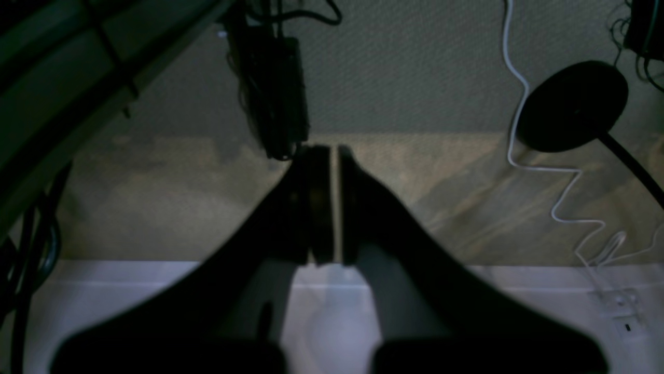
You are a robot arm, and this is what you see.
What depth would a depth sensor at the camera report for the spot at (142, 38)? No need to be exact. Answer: ~17 centimetres
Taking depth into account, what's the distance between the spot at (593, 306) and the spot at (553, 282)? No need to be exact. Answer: ~15 centimetres
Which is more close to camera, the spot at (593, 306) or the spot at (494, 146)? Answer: The spot at (494, 146)
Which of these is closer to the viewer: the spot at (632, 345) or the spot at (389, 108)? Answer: The spot at (389, 108)
